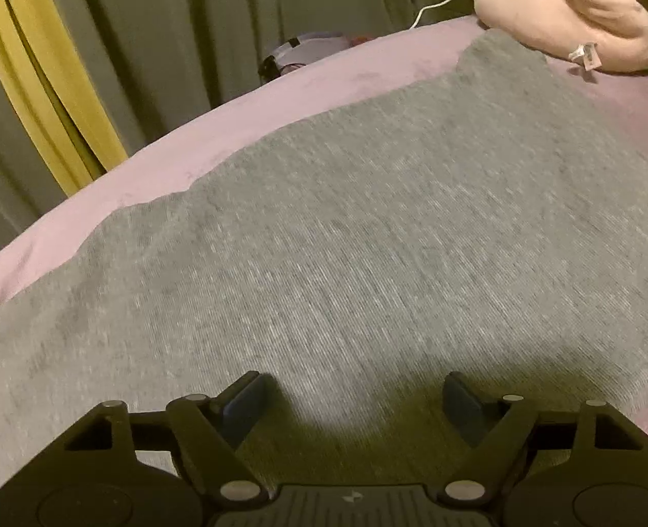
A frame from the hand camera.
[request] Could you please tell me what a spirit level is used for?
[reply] A spirit level is used to check whether a surface is perfectly horizontal or vertical.
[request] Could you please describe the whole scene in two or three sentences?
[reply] A large piece of grey fabric is spread over a pink surface that looks like a bed, with grey and yellow curtains behind it. A soft, peach-coloured object with a tag rests at the top right, and a grey device is partly visible beyond the far edge. The two dark fingers of a gripper are at the bottom of the view.
[request] Is the surface at (x=117, y=141) nearer the camera than the surface at (x=206, y=486), or is it the reverse?
[reply] The surface at (x=206, y=486)
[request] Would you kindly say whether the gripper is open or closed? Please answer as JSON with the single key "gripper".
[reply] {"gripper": "open"}
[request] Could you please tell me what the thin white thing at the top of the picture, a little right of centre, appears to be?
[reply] It appears to be a white cable.
[request] which of the point @ (x=375, y=208) and the surface at (x=465, y=88) does the camera see from farther away
[reply] The surface at (x=465, y=88)
[request] Find the distance between the surface at (x=291, y=354) and the camera. I need it in cm. Roughly is fine. Write numbers in words.
[reply] Sixteen centimetres
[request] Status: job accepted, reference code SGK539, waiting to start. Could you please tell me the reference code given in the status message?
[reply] The reference code is SGK539.
